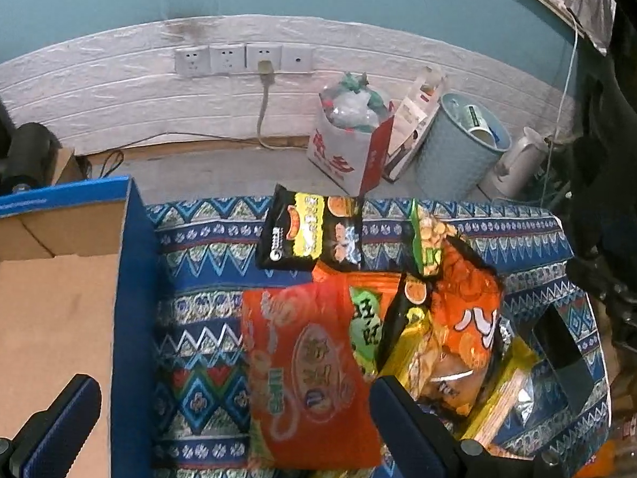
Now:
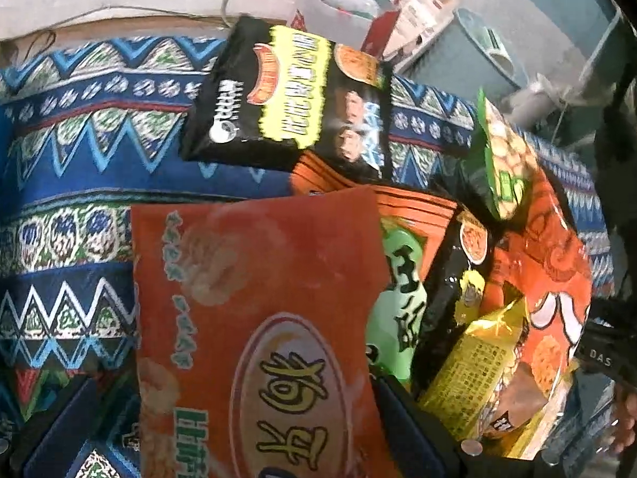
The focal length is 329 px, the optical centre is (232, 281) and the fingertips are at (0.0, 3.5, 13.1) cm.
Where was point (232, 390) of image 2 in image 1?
[292, 357]
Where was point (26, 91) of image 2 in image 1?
[163, 227]
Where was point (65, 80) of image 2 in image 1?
[187, 223]
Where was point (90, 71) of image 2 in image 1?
[202, 220]
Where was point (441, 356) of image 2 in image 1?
[392, 348]
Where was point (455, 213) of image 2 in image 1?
[402, 278]
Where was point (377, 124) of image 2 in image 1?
[353, 238]
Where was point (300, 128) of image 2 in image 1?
[312, 248]
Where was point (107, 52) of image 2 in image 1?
[209, 208]
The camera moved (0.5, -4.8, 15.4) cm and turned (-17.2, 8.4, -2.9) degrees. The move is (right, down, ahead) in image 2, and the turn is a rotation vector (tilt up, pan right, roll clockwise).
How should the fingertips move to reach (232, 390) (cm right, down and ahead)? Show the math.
Same point in image 1: (292, 357)
Lens distortion: small
Corrected for the turn = (292, 357) rotated by (17.2, -8.4, 2.9) degrees = (241, 258)
Parallax in y = 258 - 390 = -132 px
Pixels from centre = 258 - 281 = -23 px
Depth = (focal length · move down - pixels from centre · move ahead) / parallax = (329 · (-4.8) - (-23) · 15.4) / (-132) = (-1579.2 - (-354.2)) / (-132) = -1225 / (-132) = 9.3 cm
Right of the camera = (x - centre x) · depth / focal length = (232 - 232) · 9.3 / 329 = 0.0 cm
Down from the camera = (y - centre y) · depth / focal length = (390 - 281) · 9.3 / 329 = 3.1 cm
Offset = (right, down, depth) - fingertips = (0.0, 3.1, 9.3) - (0.0, 3.5, 13.1) = (0.0, -0.4, -3.8) cm
Between the fingers? maybe
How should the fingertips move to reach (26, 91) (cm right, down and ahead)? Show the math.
Same point in image 1: (163, 227)
Lens distortion: too large to triangulate
Estimated depth ≈ 13.6 cm
Right of the camera ≈ -11.7 cm
Down from the camera ≈ -10.8 cm
Offset = (right, down, depth) - fingertips = (-11.7, -10.8, 13.6) - (0.0, 3.5, 13.1) = (-11.7, -14.3, 0.5) cm
Between the fingers? no
